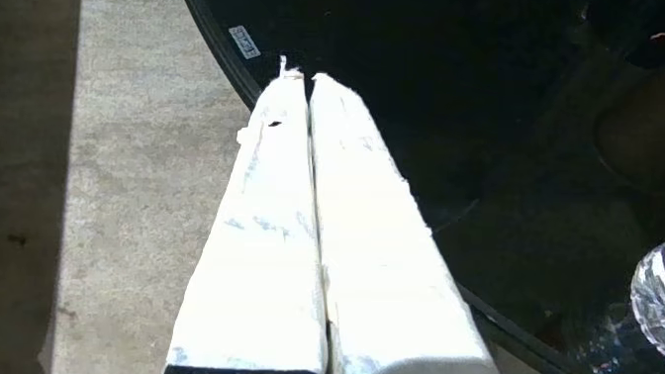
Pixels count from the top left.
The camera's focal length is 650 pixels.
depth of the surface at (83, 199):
77 cm.
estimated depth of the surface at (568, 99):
41 cm.
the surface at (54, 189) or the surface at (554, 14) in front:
The surface at (554, 14).
